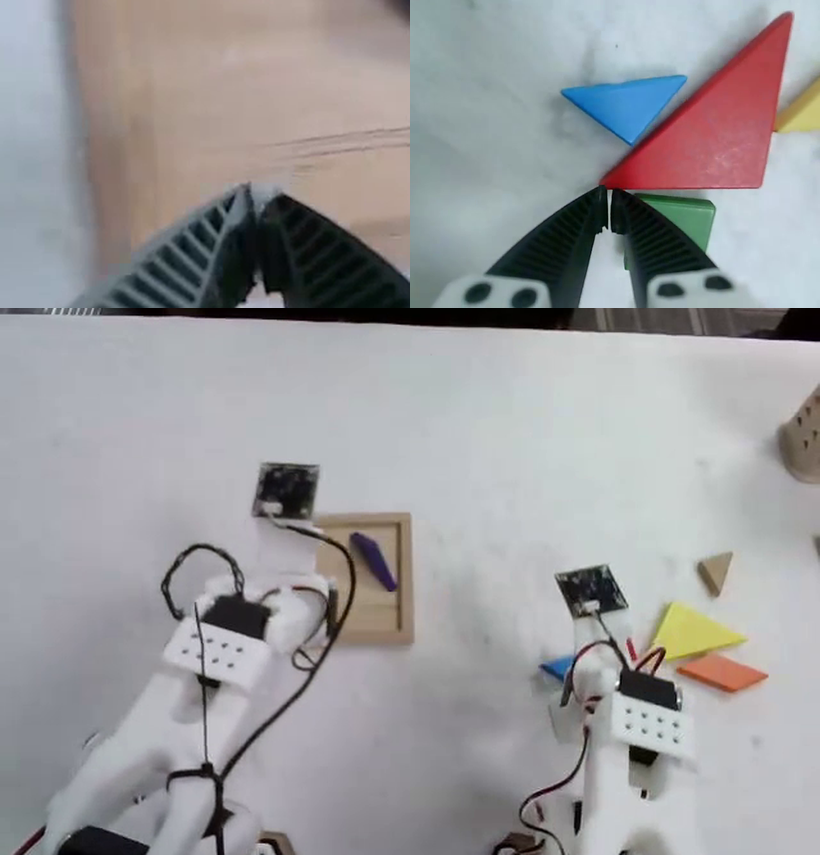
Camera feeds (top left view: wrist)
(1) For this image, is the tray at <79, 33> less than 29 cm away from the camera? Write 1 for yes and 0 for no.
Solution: 1
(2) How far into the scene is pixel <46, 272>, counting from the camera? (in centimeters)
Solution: 17.0 cm
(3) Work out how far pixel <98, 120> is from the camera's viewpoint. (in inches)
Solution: 6.6 in
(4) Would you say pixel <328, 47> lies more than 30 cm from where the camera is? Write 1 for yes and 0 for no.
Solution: 0
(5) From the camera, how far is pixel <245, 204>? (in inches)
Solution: 4.9 in
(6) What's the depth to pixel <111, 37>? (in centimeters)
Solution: 16.8 cm
